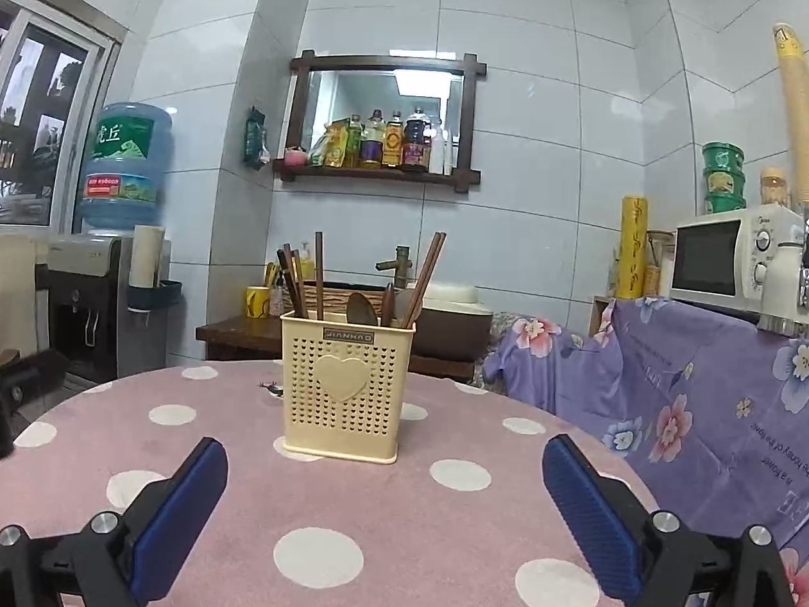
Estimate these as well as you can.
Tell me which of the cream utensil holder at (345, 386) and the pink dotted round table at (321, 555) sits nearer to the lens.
The pink dotted round table.
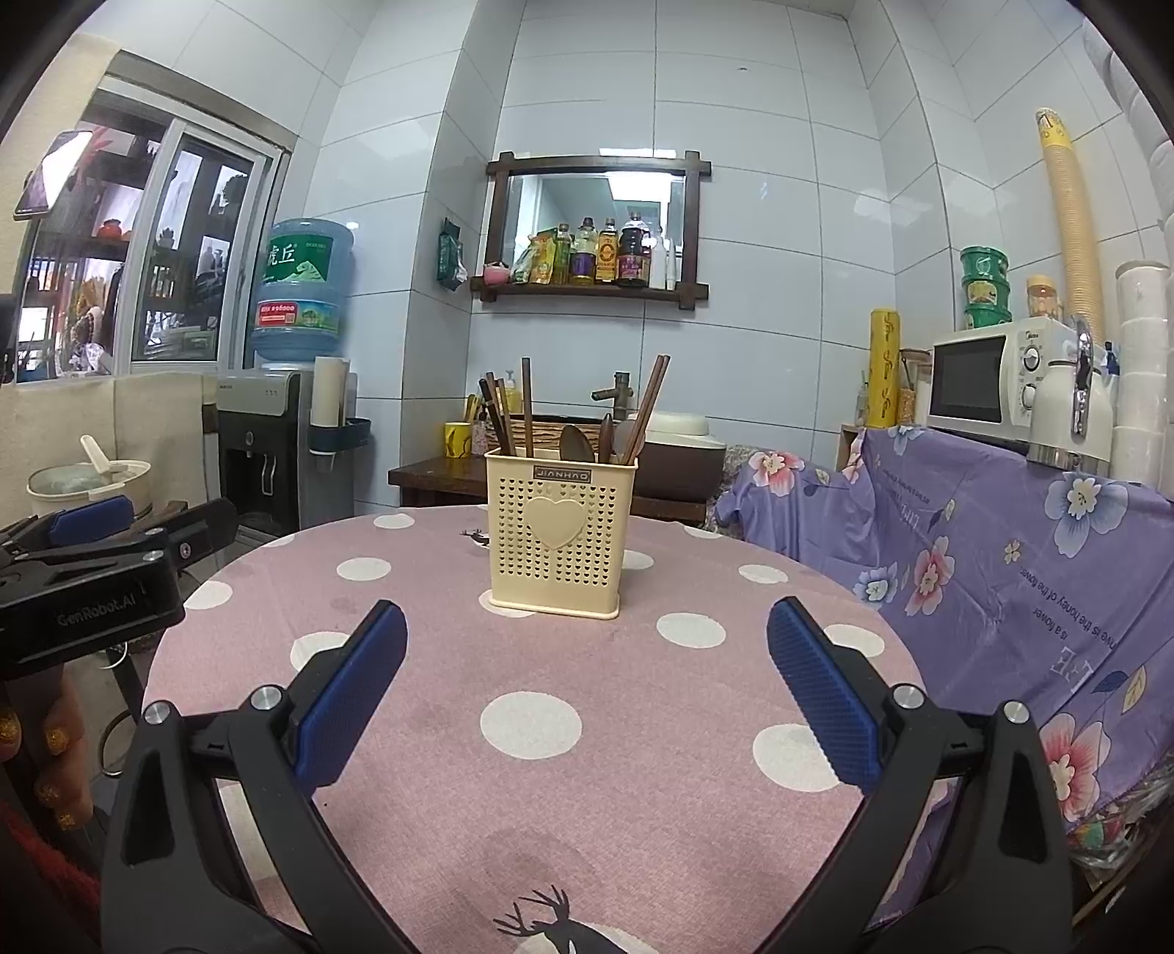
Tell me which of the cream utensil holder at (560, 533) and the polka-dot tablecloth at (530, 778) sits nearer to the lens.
The polka-dot tablecloth.
